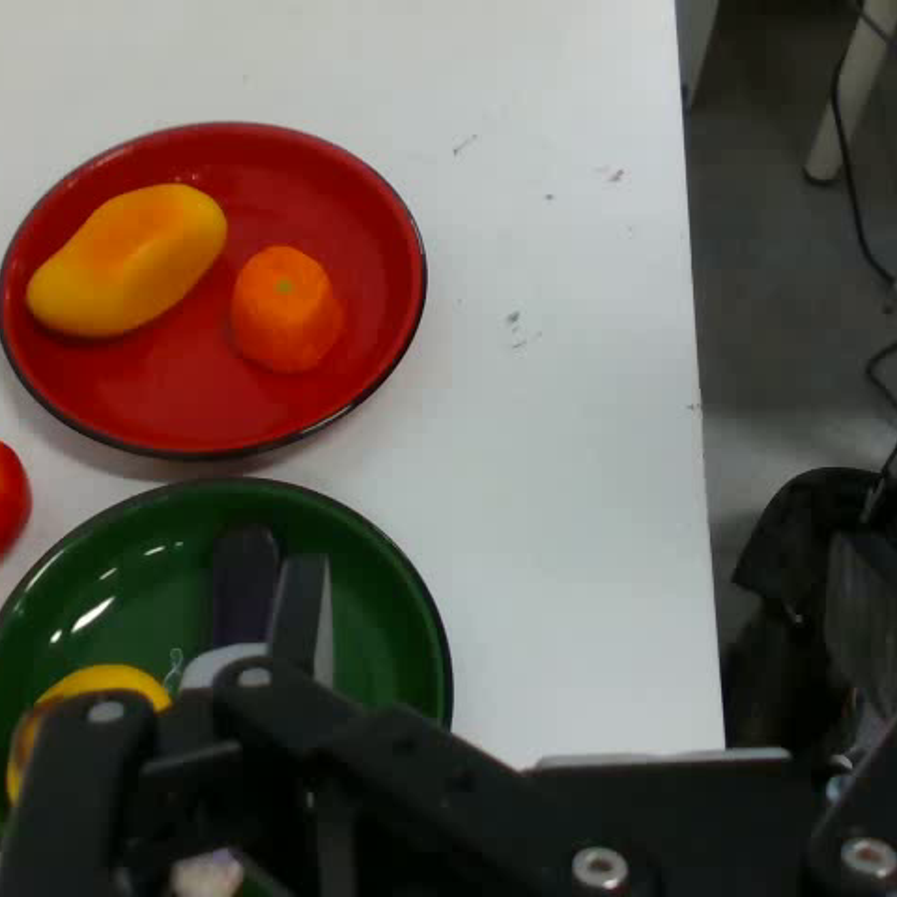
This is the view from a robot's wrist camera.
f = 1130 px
**Does the orange seen at (x=286, y=309) come before or after the image centre in a right-to-left scan?**
after

**Pulling the green plate seen at (x=116, y=593) toward the side edge of the photo it's closest to: left or right?**
left

